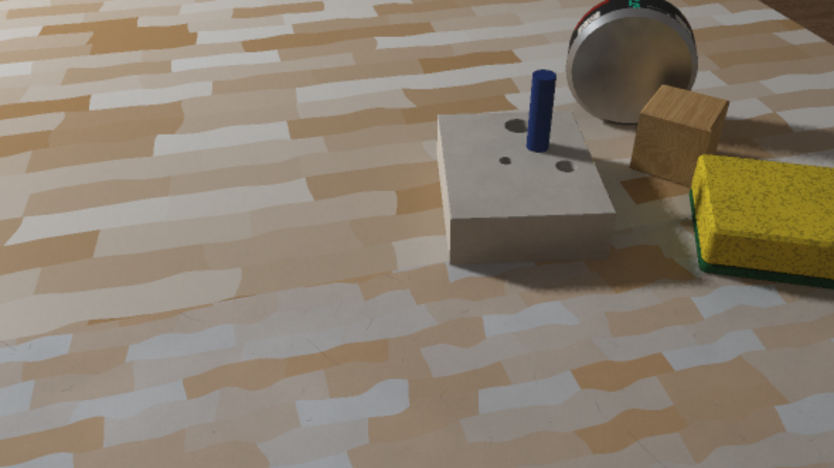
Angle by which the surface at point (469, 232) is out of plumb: 0 degrees
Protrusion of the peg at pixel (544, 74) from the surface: 4.6 cm
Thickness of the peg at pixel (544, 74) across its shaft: 1.3 cm
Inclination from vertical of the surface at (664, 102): 90 degrees
